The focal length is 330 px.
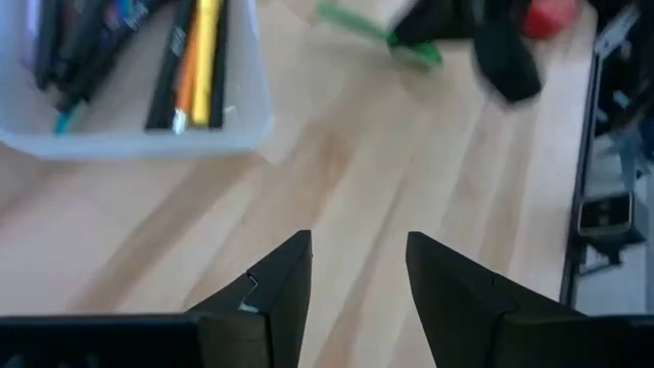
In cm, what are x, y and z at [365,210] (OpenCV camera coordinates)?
(2.7, 1.7, 25.6)

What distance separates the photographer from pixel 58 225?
172mm

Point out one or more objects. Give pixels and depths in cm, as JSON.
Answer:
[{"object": "box", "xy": [134, 122], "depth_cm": 20.3}]

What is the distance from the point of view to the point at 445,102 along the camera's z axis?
33.4 centimetres

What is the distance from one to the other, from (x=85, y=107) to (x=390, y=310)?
237 mm

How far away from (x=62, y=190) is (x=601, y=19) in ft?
2.445

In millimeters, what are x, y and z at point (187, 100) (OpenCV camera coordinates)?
(-90, -55, 209)

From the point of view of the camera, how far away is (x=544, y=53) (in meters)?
0.455

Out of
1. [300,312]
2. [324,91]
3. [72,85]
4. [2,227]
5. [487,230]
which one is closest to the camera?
[300,312]

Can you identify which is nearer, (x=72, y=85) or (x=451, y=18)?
(x=72, y=85)

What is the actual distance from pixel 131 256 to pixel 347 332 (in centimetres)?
14.2

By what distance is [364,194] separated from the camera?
260 millimetres

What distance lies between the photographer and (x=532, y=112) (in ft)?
1.304

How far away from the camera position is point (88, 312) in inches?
6.54

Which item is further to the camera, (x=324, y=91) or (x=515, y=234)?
(x=515, y=234)

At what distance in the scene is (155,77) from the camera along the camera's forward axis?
0.710 ft

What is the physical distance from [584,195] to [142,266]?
0.439 meters

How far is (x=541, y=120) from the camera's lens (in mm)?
401
